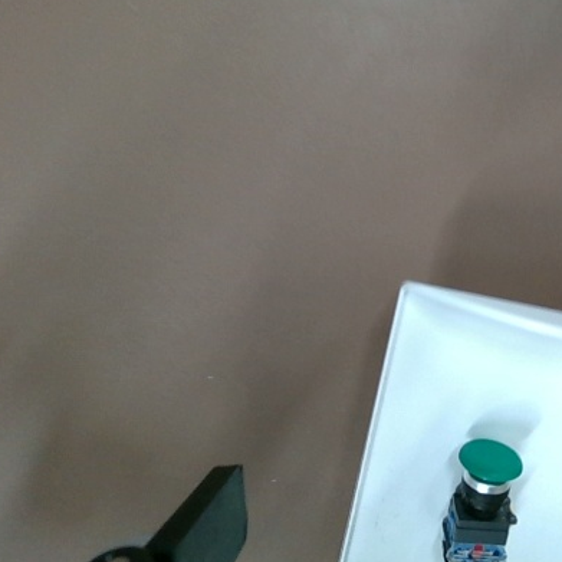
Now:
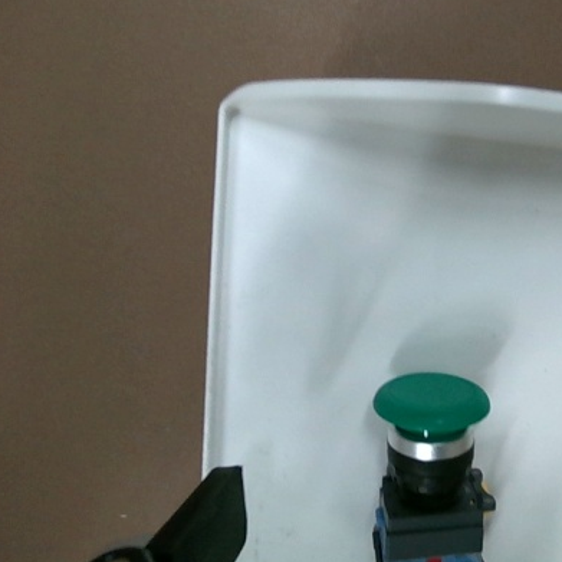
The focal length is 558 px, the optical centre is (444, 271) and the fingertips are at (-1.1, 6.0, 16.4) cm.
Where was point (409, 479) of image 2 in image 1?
[472, 500]
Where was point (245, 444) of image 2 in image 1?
[380, 463]
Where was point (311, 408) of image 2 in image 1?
[419, 449]
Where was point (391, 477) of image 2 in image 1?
[461, 496]
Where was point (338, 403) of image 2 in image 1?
[435, 448]
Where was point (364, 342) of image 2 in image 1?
[455, 418]
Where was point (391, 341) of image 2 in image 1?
[470, 419]
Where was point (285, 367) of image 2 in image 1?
[410, 425]
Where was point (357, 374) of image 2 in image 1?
[448, 434]
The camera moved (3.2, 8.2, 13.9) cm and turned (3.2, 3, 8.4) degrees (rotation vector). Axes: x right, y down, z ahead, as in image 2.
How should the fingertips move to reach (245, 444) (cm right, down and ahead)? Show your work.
In image 1: (380, 463)
Lens distortion: small
Corrected for the turn = (380, 463) rotated by (-3.2, -3, -8.4) degrees = (381, 510)
Disparity in x = 381 − 245 = 136 px
Pixels from centre = 381 − 444 = -63 px
Depth = (focal length × move right − pixels from centre × move ahead) / disparity = (558 × 3.2 − (-63) × 13.9) / 136 = (1785.6 − (-875.7)) / 136 = 2661.3 / 136 = 19.6 cm
Right of the camera ≈ -7.1 cm
Down from the camera ≈ 6.2 cm
From the fingertips = (right, down, depth) − fingertips = (-7.1, 6.2, 19.6) − (-1.1, 6.0, 16.4) = (-6.0, 0.2, 3.2) cm
Between the fingers? no
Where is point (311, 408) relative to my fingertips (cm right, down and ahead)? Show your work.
In image 1: (419, 449)
Lens distortion: small
Corrected for the turn = (419, 449) rotated by (-3.2, -3, -8.4) degrees = (418, 488)
Disparity in x = 418 − 311 = 107 px
Pixels from centre = 418 − 444 = -26 px
Depth = (focal length × move right − pixels from centre × move ahead) / disparity = (558 × 3.2 − (-26) × 13.9) / 107 = (1785.6 − (-361.4)) / 107 = 2147 / 107 = 20.1 cm
Right of the camera = (x − centre x) × depth / focal length = (311 − 444) × 20.1 / 558 = -4.8 cm
Down from the camera = (y − centre y) × depth / focal length = (408 − 271) × 20.1 / 558 = 4.9 cm
From the fingertips = (right, down, depth) − fingertips = (-4.8, 4.9, 20.1) − (-1.1, 6.0, 16.4) = (-3.7, -1.1, 3.7) cm
Between the fingers? no
